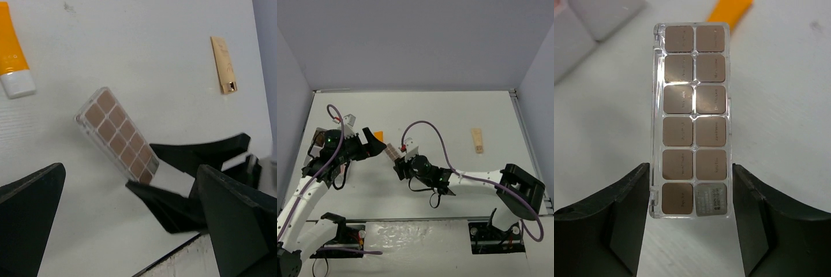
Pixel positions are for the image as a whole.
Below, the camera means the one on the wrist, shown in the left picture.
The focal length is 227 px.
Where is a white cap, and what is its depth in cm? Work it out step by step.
Location: (18, 84)
Endpoints: (3, 87), (32, 80)
Size in pixels = √((32 − 3)² + (87 − 80)²) = 30 px
Actual size ≈ 3.4 cm
Distance = focal length × actual size / size in pixels = 227 × 3.4 / 30 = 25.7 cm
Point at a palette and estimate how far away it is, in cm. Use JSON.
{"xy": [117, 136], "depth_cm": 21.1}
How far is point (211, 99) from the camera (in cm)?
53.1
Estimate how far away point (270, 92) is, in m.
0.749
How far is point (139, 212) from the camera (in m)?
0.388
